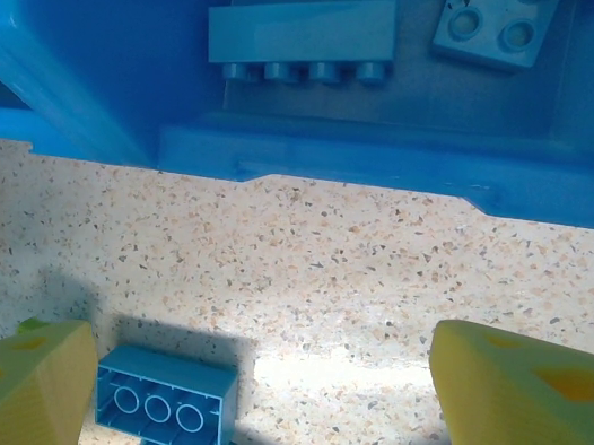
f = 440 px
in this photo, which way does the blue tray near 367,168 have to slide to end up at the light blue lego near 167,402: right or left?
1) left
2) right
1)
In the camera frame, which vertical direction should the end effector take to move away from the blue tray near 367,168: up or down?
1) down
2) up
1)
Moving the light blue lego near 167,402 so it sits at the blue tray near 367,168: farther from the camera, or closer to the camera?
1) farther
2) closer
2)
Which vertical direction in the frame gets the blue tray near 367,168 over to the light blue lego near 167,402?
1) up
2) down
2)
